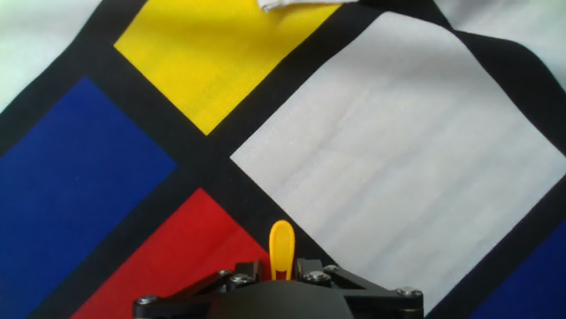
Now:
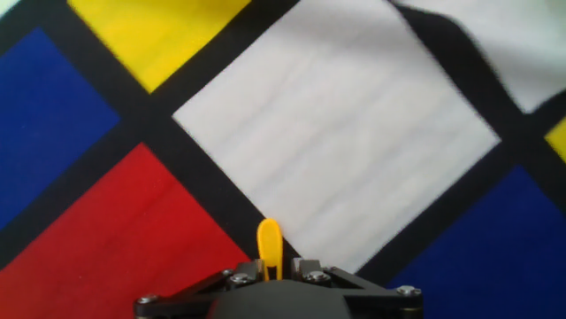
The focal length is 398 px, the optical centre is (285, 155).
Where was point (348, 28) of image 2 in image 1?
[408, 58]
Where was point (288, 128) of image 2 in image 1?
[349, 166]
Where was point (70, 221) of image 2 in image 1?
[130, 272]
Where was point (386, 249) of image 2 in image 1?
[458, 287]
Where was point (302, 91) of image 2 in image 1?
[362, 126]
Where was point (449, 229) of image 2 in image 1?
[524, 263]
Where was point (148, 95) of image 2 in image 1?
[203, 138]
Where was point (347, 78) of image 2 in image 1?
[409, 110]
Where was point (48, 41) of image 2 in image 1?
[99, 89]
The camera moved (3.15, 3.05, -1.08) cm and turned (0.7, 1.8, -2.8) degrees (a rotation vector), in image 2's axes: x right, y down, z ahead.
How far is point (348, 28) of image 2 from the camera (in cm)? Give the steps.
Match in image 1: (408, 58)
Lens distortion: small
With the camera's turn undone = (408, 58) rotated by (-0.7, -1.8, 2.8) degrees = (399, 70)
Shift in x = 399 - 348 = 51 px
Pixels from centre = 399 - 285 = 114 px
Depth = (focal length · move right - pixels from centre · move ahead) / shift = (398 · 3.15 - 114 · (-1.08)) / 51 = (1253.7 - (-123.12)) / 51 = 1376.82 / 51 = 27.0 cm
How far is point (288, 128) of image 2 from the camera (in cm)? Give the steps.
Match in image 1: (349, 166)
Lens distortion: small
With the camera's turn undone = (349, 166) rotated by (-0.7, -1.8, 2.8) degrees = (336, 174)
Shift in x = 336 - 288 = 48 px
Pixels from centre = 336 - 285 = 51 px
Depth = (focal length · move right - pixels from centre · move ahead) / shift = (398 · 3.15 - 51 · (-1.08)) / 48 = (1253.7 - (-55.08)) / 48 = 1308.78 / 48 = 27.3 cm
